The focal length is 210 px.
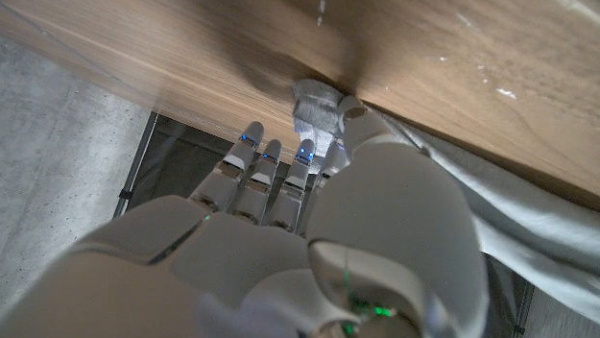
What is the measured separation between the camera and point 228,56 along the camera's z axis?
15.3 cm

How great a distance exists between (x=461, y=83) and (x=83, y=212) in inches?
39.51

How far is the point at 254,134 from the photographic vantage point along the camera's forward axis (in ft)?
0.475

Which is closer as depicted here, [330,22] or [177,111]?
[330,22]

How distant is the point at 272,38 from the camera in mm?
117

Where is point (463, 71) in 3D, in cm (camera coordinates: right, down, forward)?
(6.9, -3.8, 9.2)

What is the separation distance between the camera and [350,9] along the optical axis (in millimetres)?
83

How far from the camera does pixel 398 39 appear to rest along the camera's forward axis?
8.8 centimetres

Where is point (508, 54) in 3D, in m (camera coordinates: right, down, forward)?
(0.074, -0.037, 0.078)

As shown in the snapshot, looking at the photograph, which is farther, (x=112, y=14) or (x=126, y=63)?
(x=126, y=63)

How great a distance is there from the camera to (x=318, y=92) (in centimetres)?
12.9

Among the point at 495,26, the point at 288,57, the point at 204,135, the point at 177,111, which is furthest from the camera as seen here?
the point at 204,135

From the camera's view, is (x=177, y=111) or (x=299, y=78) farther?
(x=177, y=111)

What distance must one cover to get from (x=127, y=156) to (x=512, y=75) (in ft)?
3.298

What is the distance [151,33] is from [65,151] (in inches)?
27.84

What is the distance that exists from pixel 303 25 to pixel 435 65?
0.199 ft

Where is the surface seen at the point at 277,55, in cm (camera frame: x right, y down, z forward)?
(-1.4, -6.3, 13.0)

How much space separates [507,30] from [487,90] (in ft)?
0.110

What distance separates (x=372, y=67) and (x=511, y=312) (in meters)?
1.239

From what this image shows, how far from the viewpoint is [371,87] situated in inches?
4.99

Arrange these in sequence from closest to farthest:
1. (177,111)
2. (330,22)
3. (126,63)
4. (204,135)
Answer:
(330,22)
(126,63)
(177,111)
(204,135)

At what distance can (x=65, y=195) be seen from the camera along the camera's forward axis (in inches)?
24.59

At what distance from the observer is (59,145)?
577mm
